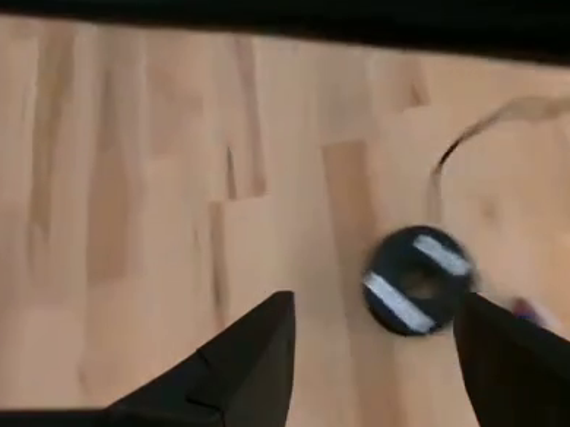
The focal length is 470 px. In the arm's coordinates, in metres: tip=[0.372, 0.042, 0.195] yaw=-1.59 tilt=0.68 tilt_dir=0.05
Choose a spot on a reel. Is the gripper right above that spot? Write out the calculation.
Reel: pixel (420, 278)
Spot straight below the gripper: (368, 359)
Gap right in the picture ~ 0.035 m
Gap up in the picture ~ 0.053 m
Picture right, in the arm's axes = (cos(yaw), sin(yaw)) = (cos(-1.59), sin(-1.59)) = (-0.019, -1.000)
Picture up, in the arm's axes = (-sin(yaw), cos(yaw)) = (1.000, -0.019)
Move = gap right * picture right + gap up * picture up = 0.035 * (-0.019, -1.000) + 0.053 * (1.000, -0.019) = (0.052, -0.036) m
New position = tip + move = (0.372, 0.042) + (0.052, -0.036) = (0.424, 0.006) m
Length of the move = sqrt(0.052**2 + (-0.036)**2) = 0.063 m
Lined up (within 0.02 m)? 0.063 >= 0.02, so no
